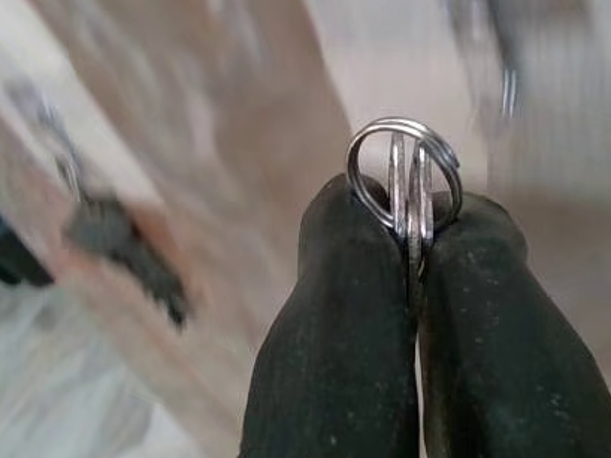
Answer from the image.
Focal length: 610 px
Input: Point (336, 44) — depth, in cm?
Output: 12.4
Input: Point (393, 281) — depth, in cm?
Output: 7.5
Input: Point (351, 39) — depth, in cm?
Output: 12.0
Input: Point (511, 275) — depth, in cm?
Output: 7.3
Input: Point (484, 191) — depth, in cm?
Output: 12.5
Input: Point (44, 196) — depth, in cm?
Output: 33.8
